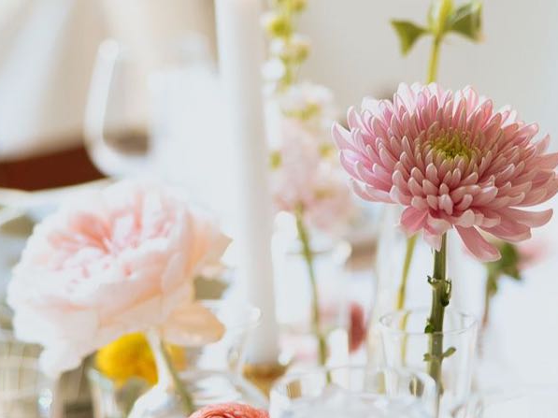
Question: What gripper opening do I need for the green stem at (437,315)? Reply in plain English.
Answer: The green stem at (437,315) is approximately 0.007 m in width.

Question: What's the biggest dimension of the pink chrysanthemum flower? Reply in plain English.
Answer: The longest measurement of the pink chrysanthemum flower is around 0.096 m.

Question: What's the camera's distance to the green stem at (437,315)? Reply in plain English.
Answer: As far as I can tell, the green stem at (437,315) is 0.829 m from the camera.

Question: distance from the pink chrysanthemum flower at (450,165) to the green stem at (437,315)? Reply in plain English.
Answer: The 3D distance between the pink chrysanthemum flower at (450,165) and the green stem at (437,315) comes to 0.098 m.

